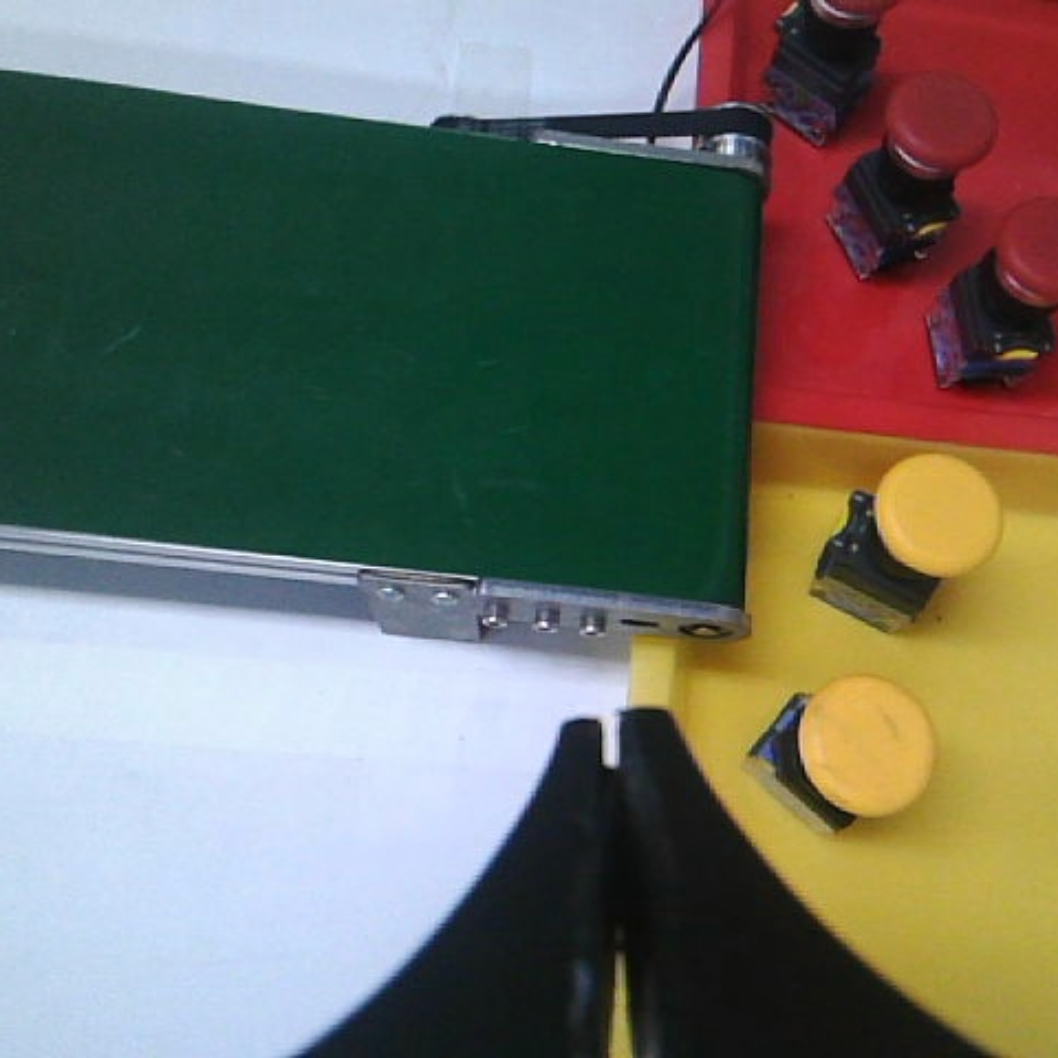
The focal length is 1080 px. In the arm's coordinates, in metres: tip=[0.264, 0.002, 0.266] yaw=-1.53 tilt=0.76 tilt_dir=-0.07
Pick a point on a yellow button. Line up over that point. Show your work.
Yellow button: at (935, 508)
Where the gripper would land: (560, 907)
Error right in the picture ≈ 0.107 m
Error up in the picture ≈ 0.105 m
Picture right, in the arm's axes = (cos(yaw), sin(yaw)) = (cos(-1.53), sin(-1.53)) = (0.041, -0.999)
Picture up, in the arm's axes = (-sin(yaw), cos(yaw)) = (0.999, 0.041)
Move = error right * picture right + error up * picture up = 0.107 * (0.041, -0.999) + 0.105 * (0.999, 0.041) = (0.109, -0.103) m
Target = tip + move = (0.264, 0.002) + (0.109, -0.103) = (0.373, -0.101) m
Distance to move = sqrt(0.109^2 + (-0.103)^2) = 0.150 m
Lined up before the move (within 0.02 m)? 0.150 >= 0.02, so no
